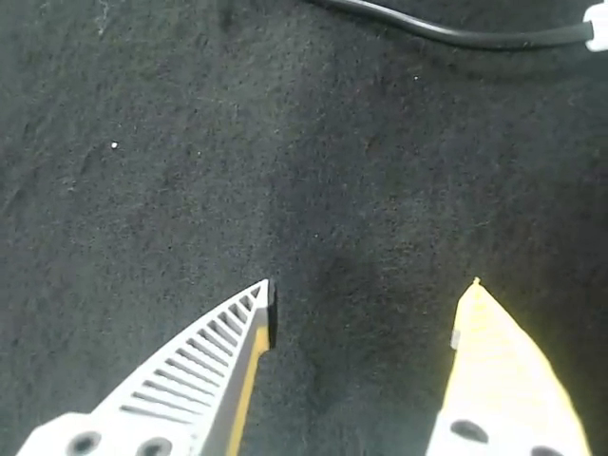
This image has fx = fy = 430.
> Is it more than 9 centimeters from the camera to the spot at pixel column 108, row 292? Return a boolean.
True
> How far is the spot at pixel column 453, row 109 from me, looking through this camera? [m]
The spot at pixel column 453, row 109 sits about 0.138 meters away.
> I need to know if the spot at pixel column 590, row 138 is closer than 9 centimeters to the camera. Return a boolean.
False
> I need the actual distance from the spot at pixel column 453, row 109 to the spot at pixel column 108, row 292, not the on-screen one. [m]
Just about 0.141 meters.
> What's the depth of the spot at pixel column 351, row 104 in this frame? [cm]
Approximately 14.6 centimeters.
